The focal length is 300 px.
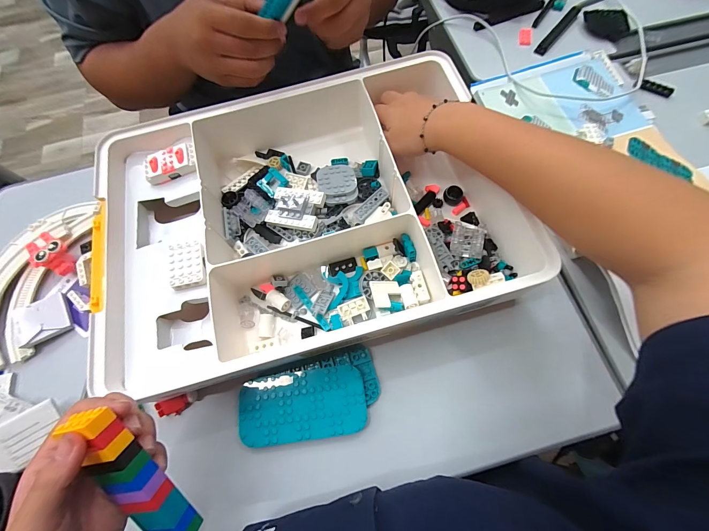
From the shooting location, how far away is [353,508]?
0.718ft

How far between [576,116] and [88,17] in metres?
0.674

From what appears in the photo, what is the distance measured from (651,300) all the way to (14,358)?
601 millimetres

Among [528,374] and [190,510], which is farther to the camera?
[528,374]

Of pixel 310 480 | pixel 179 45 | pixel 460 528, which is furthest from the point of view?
pixel 179 45

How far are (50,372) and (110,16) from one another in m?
0.464

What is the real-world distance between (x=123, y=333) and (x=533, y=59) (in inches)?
25.47

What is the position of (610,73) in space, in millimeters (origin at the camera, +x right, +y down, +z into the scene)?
(377, -283, 442)

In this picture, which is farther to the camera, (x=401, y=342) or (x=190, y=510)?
(x=401, y=342)

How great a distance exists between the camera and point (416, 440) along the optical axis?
0.291 m

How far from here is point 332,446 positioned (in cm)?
29.8

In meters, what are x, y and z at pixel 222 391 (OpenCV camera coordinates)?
(-0.143, 0.136, 0.327)

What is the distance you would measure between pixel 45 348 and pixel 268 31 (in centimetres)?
43.7

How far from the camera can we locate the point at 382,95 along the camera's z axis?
0.375 metres

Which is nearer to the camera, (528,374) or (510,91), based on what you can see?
(528,374)

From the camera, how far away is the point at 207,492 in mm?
297

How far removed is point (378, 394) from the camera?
31.0 centimetres

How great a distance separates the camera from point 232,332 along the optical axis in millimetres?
299

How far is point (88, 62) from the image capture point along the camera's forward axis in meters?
0.448

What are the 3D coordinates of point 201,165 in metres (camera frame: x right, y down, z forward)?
(-0.174, -0.114, 0.342)

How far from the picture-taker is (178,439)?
310 mm

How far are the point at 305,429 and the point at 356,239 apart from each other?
0.677 ft

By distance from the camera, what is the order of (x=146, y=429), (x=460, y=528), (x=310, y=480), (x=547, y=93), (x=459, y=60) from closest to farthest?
1. (x=460, y=528)
2. (x=146, y=429)
3. (x=310, y=480)
4. (x=547, y=93)
5. (x=459, y=60)
